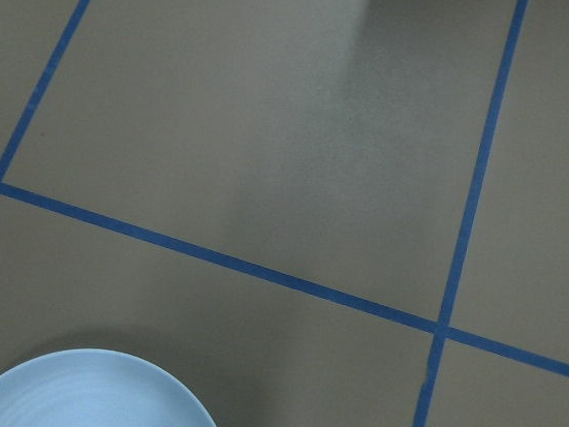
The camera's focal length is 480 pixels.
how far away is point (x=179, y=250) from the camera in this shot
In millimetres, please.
Approximately 404 mm.
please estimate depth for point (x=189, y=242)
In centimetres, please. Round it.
41 cm, roughly.
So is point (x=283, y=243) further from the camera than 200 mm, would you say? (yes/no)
Yes
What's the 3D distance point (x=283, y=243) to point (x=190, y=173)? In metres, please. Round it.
Just about 0.10 m.
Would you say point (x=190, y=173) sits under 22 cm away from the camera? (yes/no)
No
